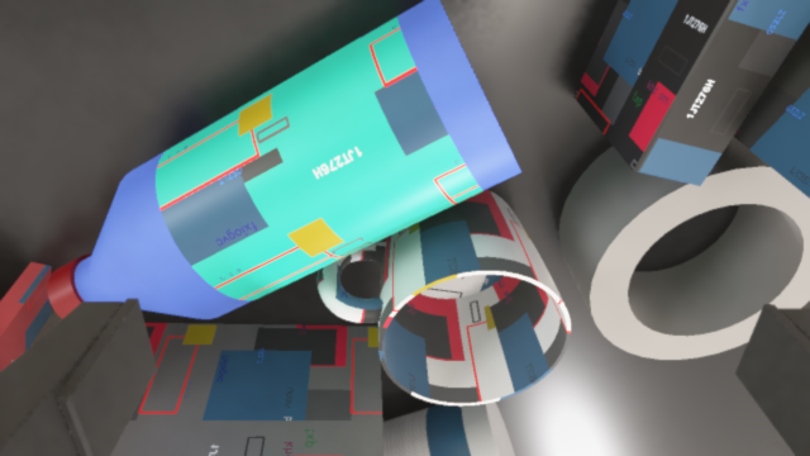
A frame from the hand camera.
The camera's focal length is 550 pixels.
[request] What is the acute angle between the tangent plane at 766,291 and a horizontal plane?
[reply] about 90°
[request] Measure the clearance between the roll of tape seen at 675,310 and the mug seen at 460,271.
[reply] about 0.017 m
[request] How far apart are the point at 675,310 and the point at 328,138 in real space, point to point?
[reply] about 0.204 m
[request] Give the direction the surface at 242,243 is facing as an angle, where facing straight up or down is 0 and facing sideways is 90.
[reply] about 7°
